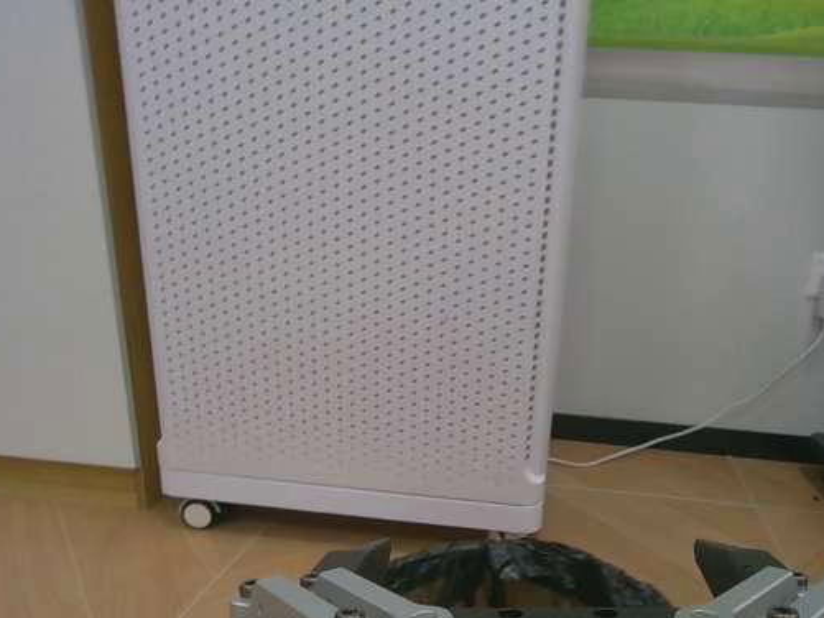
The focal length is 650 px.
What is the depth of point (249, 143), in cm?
79.3
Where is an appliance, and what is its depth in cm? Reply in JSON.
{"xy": [337, 247], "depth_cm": 82.1}
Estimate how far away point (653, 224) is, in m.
1.269
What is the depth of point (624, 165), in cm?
124.0
